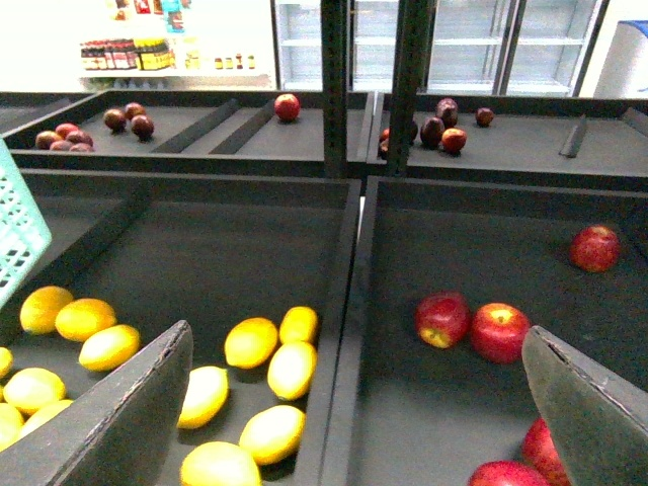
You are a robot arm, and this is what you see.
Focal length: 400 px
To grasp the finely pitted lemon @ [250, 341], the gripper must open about 0.07 m.
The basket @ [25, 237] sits 0.60 m from the camera.
